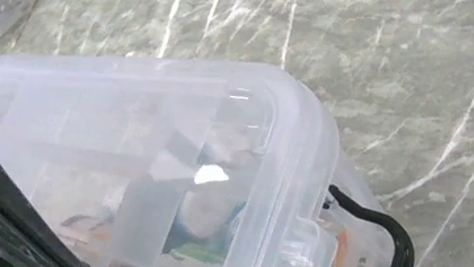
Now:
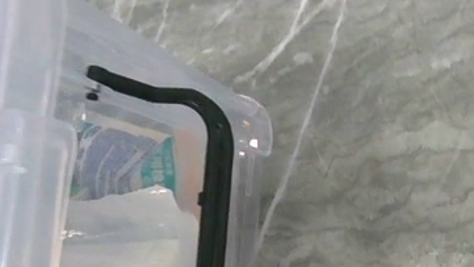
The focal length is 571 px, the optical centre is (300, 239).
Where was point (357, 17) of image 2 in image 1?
out of view
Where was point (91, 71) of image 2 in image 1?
[330, 189]
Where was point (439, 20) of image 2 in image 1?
out of view
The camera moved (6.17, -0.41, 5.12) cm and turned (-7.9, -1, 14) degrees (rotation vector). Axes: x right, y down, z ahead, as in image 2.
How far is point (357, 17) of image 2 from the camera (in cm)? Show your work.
Match in image 1: out of view, so can't triangulate
Depth by eye ≈ 22.3 cm
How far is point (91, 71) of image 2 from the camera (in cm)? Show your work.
Match in image 1: (330, 189)
Lens distortion: small
With the camera's turn undone = (330, 189) rotated by (7.9, 1, -14) degrees = (318, 102)
Shift in x = 318 − 91 = 227 px
Pixels from centre = 318 − 300 = 18 px
Depth = (focal length × move right − pixels from centre × move ahead) ÷ shift = (571 × 6.17 − 18 × 5.12) ÷ 227 = (3523.07 − 92.16) ÷ 227 = 3430.91 ÷ 227 = 15.1 cm
